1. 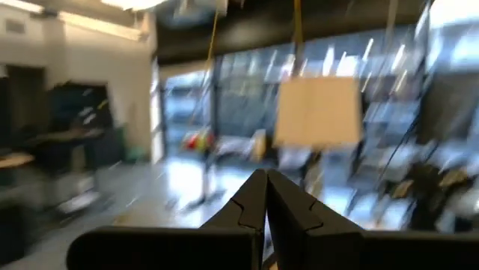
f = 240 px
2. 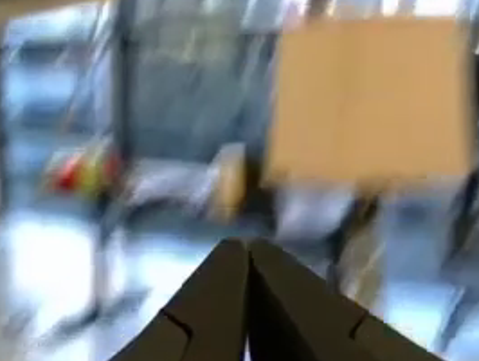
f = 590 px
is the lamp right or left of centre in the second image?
right
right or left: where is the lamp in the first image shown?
right
